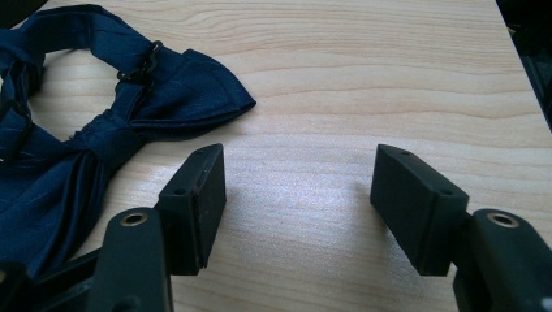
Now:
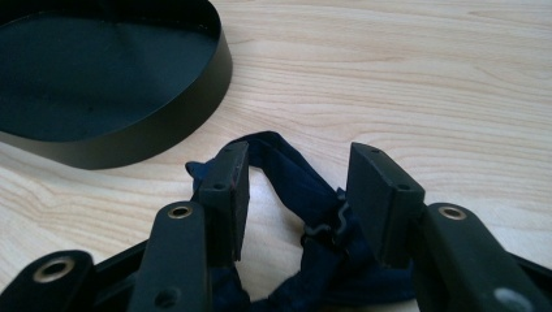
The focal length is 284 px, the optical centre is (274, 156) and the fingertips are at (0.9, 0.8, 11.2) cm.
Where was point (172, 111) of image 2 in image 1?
out of view
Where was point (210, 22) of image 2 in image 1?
out of view
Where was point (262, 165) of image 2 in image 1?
[87, 45]
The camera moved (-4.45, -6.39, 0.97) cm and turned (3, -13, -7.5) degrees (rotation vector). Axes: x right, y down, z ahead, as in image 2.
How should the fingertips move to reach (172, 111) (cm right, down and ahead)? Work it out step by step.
Same point in image 1: out of view, so can't triangulate
Estimated depth ≈ 15.7 cm
Right of the camera = (x - centre x) · depth / focal length = (172 - 274) · 15.7 / 284 = -5.6 cm
Down from the camera = (y - centre y) · depth / focal length = (111 - 156) · 15.7 / 284 = -2.5 cm
Offset = (right, down, depth) - fingertips = (-5.6, -2.5, 15.7) - (0.9, 0.8, 11.2) = (-6.5, -3.3, 4.5) cm
Would the fingertips close on that exact spot? no
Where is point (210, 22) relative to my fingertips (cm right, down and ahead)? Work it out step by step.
Same point in image 1: out of view, so can't triangulate
Estimated depth ≈ 22.5 cm
Right of the camera ≈ -5.2 cm
Down from the camera ≈ -10.7 cm
Offset = (right, down, depth) - fingertips = (-5.2, -10.7, 22.5) - (0.9, 0.8, 11.2) = (-6.1, -11.5, 11.3) cm
Would the fingertips close on that exact spot? no
